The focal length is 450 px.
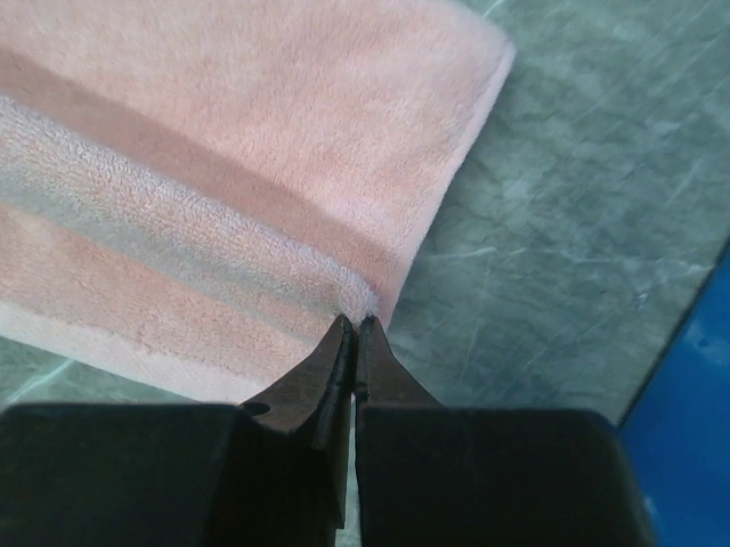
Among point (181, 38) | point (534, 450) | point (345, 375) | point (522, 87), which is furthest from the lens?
point (522, 87)

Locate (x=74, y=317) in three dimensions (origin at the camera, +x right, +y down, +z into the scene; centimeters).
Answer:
(-12.4, 1.9, 18.4)

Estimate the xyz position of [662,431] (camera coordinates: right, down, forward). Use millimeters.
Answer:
(133, 74, 205)

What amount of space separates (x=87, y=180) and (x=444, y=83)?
0.141m

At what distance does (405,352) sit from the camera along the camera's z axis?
8.35 inches

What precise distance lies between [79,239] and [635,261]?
0.251m

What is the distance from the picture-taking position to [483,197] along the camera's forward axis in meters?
0.204

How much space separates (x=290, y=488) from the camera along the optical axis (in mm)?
53

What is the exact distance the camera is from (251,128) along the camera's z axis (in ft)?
0.604

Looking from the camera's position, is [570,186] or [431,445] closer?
[431,445]

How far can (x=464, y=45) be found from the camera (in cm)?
18.7

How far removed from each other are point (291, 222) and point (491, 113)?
0.100 metres

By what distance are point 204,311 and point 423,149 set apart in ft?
0.376

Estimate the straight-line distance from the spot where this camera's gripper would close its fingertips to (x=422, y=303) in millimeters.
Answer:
66

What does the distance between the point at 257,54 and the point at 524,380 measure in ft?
0.630

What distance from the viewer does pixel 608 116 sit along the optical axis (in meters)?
0.205

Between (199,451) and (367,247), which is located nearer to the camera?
(199,451)

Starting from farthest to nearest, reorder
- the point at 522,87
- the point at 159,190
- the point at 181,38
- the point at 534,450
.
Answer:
the point at 522,87 → the point at 181,38 → the point at 159,190 → the point at 534,450

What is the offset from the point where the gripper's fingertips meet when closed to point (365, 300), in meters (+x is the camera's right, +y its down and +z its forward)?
(0.002, -0.009, 0.005)

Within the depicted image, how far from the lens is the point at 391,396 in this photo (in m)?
0.082

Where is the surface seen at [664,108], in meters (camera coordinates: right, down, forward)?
(0.136, -0.076, 0.208)

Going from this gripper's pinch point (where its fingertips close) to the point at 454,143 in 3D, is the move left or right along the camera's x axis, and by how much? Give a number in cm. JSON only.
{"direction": "right", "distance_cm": 4.0}

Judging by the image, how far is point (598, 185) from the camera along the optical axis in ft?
0.690

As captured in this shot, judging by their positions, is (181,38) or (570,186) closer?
(181,38)

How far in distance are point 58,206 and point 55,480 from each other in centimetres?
16.3

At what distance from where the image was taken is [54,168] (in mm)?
150

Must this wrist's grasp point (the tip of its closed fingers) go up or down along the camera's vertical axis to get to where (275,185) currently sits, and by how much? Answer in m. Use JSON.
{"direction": "up", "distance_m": 0.055}
